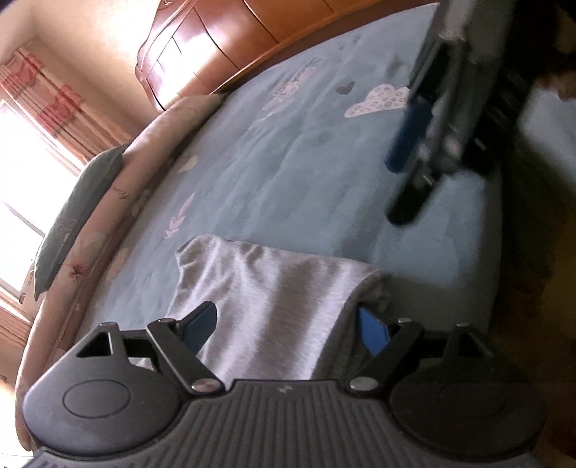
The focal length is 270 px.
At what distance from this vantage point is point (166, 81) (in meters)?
1.202

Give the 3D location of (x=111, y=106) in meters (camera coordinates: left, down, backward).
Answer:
(1.554, -1.215, -1.795)

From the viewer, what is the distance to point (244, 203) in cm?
35.7

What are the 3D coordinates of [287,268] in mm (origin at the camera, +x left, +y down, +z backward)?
(-1, 20, -203)

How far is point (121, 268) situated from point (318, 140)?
2.047ft

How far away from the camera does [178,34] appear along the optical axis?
0.886 meters

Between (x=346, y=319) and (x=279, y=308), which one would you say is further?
(x=279, y=308)

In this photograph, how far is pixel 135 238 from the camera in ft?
2.322

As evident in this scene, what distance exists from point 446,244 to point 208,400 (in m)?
0.166

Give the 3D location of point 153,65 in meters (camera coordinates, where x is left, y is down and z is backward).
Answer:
(0.757, -1.012, -1.153)

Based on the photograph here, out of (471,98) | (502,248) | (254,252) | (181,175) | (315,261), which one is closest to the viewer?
(471,98)

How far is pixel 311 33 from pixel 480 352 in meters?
0.878

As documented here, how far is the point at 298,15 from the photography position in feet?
1.951

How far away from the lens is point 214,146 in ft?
2.128

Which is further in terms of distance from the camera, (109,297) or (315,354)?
(109,297)

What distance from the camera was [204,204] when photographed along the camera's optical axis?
1.499ft

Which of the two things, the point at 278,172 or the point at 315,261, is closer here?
the point at 315,261

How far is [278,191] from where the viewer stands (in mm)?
316

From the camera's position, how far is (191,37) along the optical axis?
0.866 meters

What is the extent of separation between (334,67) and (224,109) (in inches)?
21.60

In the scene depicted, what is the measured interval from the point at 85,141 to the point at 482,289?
8.335 ft

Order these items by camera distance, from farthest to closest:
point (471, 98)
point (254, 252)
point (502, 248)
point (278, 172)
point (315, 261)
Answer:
point (278, 172) > point (254, 252) > point (315, 261) > point (502, 248) > point (471, 98)

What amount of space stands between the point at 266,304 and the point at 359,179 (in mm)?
141
